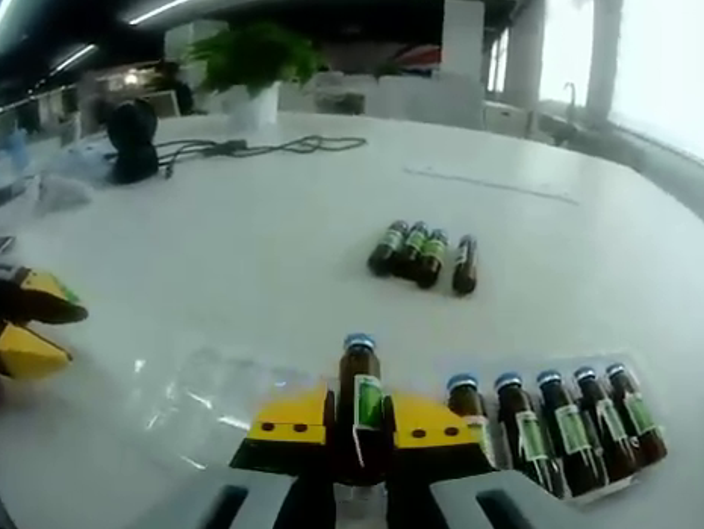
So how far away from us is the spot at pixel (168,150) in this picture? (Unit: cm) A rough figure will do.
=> 63cm
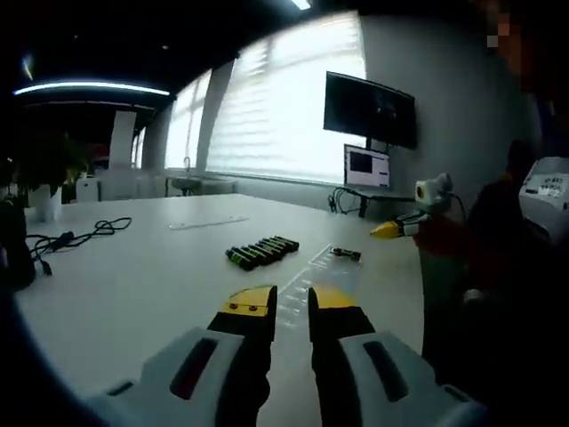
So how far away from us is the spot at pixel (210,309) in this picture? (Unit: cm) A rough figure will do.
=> 19cm
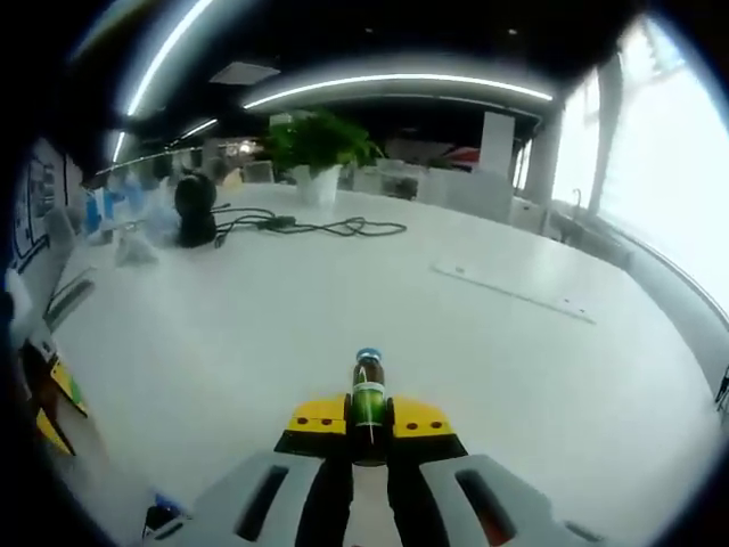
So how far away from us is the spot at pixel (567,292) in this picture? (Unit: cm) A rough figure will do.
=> 35cm
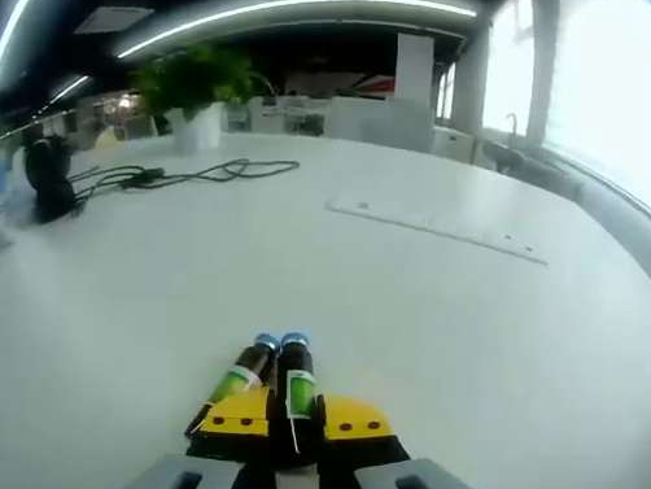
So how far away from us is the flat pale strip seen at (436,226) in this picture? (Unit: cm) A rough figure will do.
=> 31cm
